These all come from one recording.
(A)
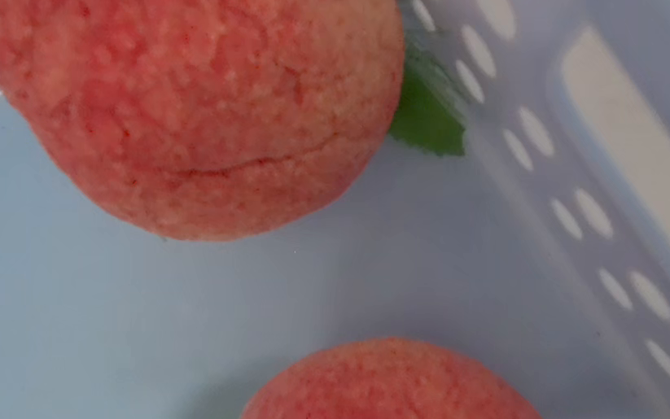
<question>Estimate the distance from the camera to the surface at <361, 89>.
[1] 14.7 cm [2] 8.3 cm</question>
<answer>2</answer>
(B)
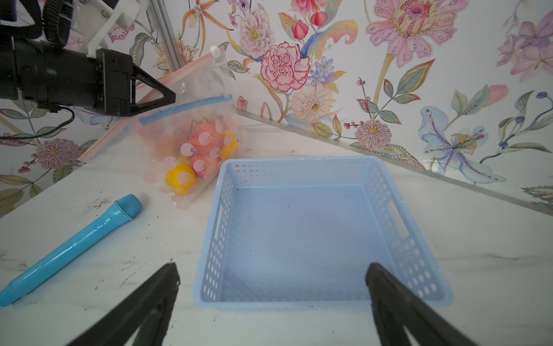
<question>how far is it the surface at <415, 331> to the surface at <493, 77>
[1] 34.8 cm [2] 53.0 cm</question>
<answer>2</answer>
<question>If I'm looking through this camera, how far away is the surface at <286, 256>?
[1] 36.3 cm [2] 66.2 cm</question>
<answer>1</answer>
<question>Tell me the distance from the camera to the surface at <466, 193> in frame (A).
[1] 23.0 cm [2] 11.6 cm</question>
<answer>2</answer>
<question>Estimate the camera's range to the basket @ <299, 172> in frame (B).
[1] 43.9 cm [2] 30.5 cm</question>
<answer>1</answer>
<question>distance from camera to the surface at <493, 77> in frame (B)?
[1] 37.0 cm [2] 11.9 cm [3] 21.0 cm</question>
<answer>1</answer>
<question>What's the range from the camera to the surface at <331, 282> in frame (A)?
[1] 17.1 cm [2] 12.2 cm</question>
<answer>2</answer>
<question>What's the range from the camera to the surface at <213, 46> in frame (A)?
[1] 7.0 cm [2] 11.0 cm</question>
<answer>1</answer>
